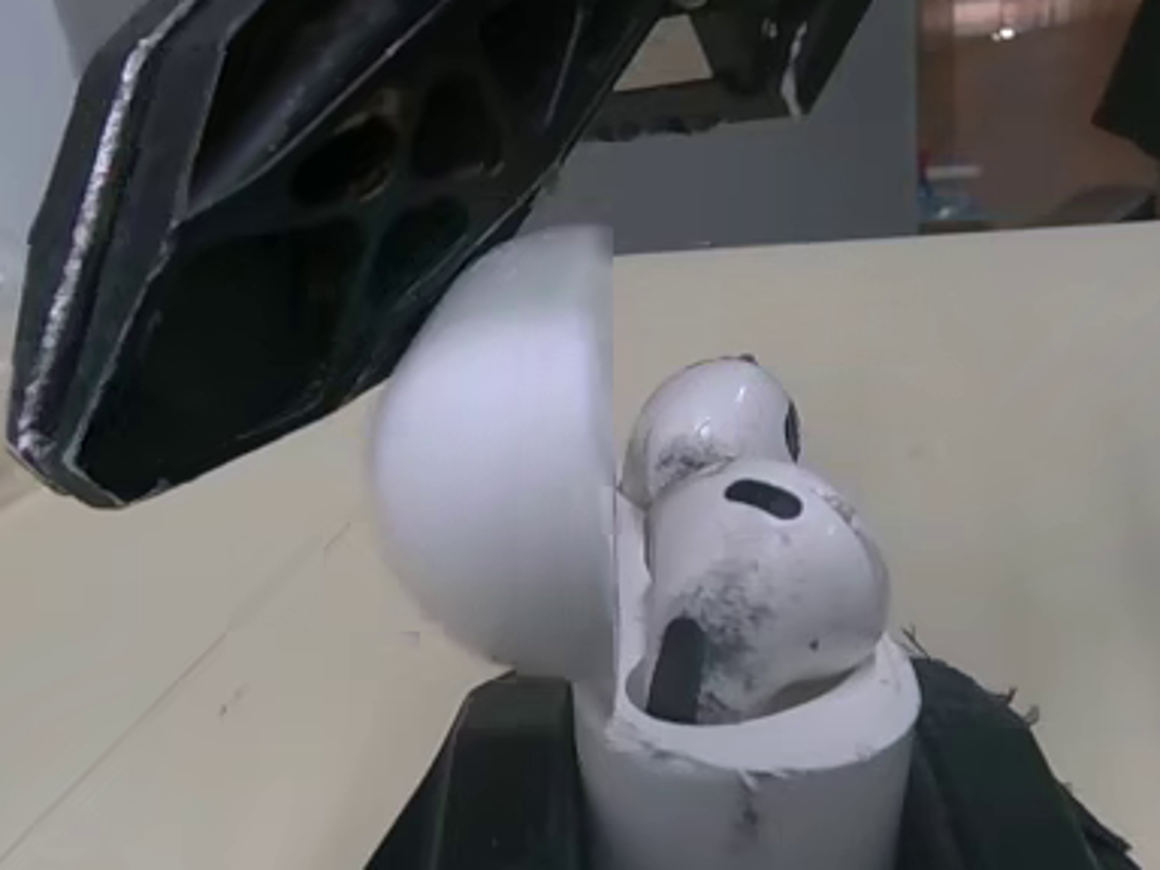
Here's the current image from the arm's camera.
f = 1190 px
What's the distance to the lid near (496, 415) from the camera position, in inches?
2.7 inches
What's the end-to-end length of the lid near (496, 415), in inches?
1.0 inches
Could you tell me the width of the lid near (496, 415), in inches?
0.6 inches
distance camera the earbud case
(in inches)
2.6 inches
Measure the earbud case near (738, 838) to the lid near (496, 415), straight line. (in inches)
1.1 inches
